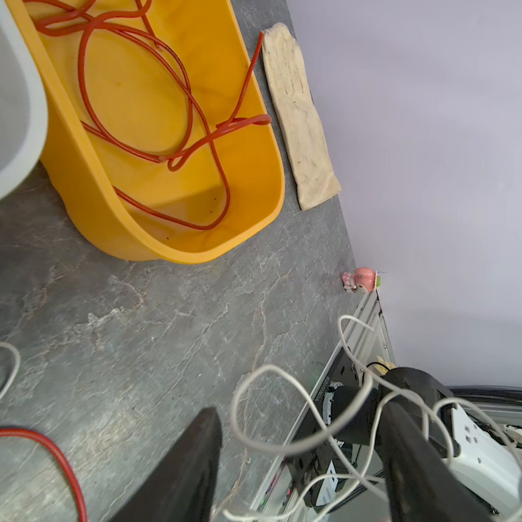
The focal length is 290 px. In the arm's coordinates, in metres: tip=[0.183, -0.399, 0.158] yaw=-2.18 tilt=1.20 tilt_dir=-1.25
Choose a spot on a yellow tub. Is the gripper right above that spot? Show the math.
Yellow tub: at (137, 96)
Where the gripper would land: (78, 409)
Offset right in the image ≈ -0.015 m (measured in the arm's xy plane; from this camera angle, the point appears right of the landing spot)
Offset up in the image ≈ 0.199 m
Image right, in the arm's axes = (cos(yaw), sin(yaw)) = (cos(-2.18), sin(-2.18)) = (-0.572, -0.820)
Image up, in the arm's axes = (-sin(yaw), cos(yaw)) = (0.820, -0.572)
Move = offset right · image right + offset up · image up = -0.015 · (-0.572, -0.820) + 0.199 · (0.820, -0.572) = (0.172, -0.102) m
Target = tip + move = (0.183, -0.399) + (0.172, -0.102) = (0.355, -0.501) m
Distance to move = √(0.172² + (-0.102)²) = 0.200 m
Lined up (within 0.02 m)? 0.200 ≥ 0.02, so no
